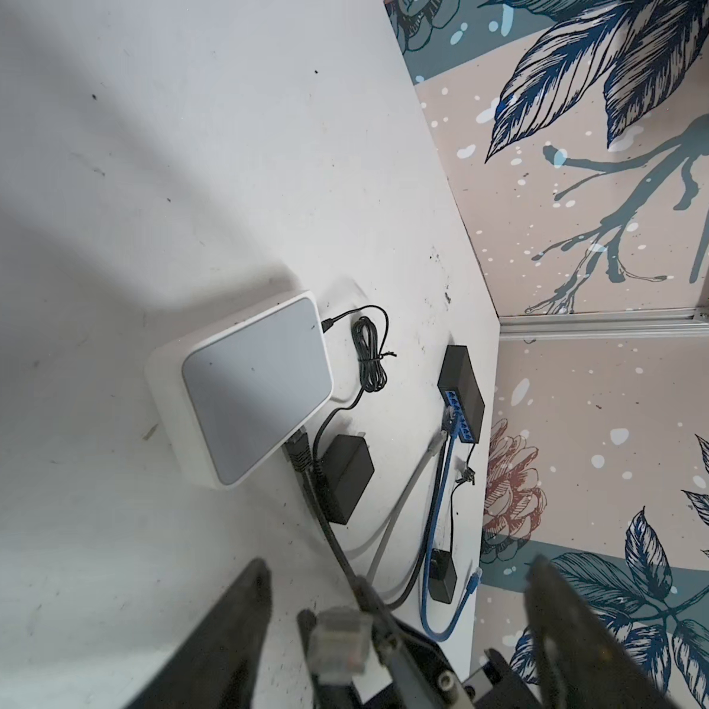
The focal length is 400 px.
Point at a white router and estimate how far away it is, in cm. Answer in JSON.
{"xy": [239, 379], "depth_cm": 19.8}
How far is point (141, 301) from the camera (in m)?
0.18
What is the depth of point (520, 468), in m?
0.82
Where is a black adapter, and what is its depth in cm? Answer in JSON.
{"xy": [346, 473], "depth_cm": 28.1}
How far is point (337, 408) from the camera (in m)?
0.30
